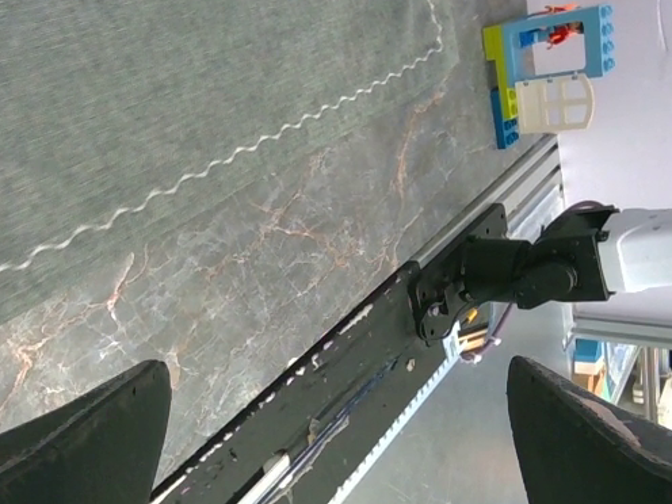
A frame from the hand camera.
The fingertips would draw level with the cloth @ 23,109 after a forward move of 15cm.
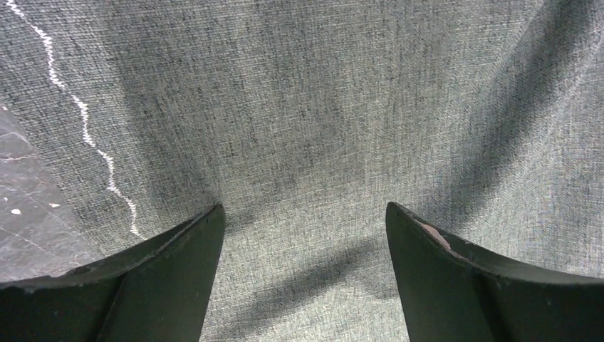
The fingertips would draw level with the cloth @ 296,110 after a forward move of 3cm.
